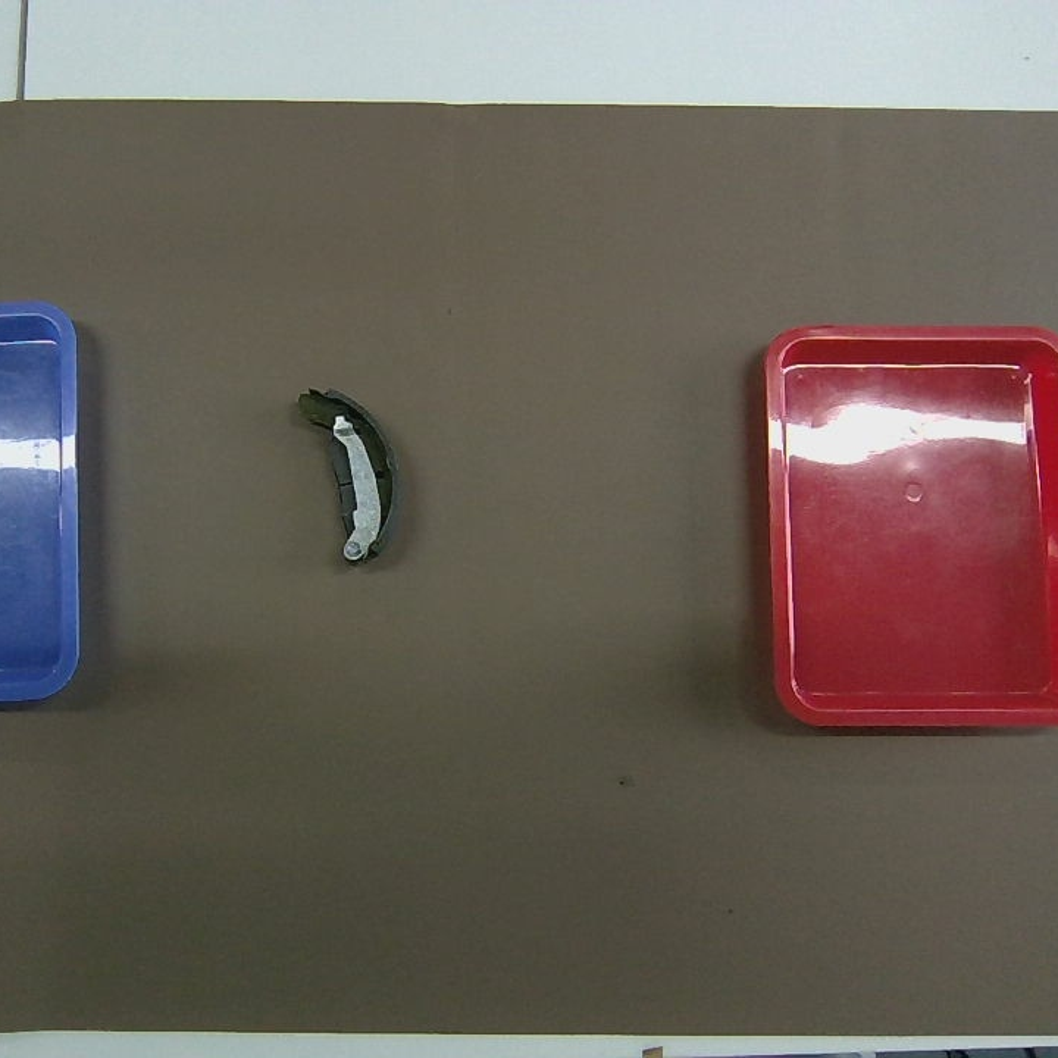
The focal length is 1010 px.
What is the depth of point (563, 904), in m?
0.819
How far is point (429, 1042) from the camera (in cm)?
81.2
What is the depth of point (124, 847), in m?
0.830
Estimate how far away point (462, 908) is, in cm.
82.0
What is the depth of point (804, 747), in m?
0.841
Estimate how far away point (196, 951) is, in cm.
81.8
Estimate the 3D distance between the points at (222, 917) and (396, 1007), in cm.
15.8
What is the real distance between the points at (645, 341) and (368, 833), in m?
0.482
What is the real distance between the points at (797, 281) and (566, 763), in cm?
46.4
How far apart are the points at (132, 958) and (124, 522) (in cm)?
35.8
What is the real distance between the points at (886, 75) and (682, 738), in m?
0.621
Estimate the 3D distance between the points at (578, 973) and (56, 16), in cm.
95.1
